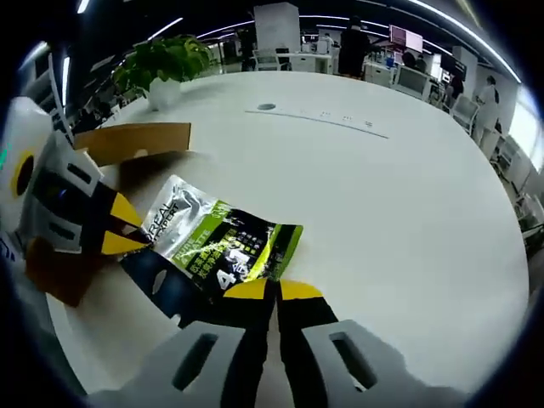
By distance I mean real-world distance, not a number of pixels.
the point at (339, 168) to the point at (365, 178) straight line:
3.4 cm
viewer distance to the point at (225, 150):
24.2 cm
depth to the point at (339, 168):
19.9 cm
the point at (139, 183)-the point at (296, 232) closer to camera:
The point at (296, 232)
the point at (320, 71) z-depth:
236.5 cm
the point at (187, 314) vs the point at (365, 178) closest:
The point at (187, 314)
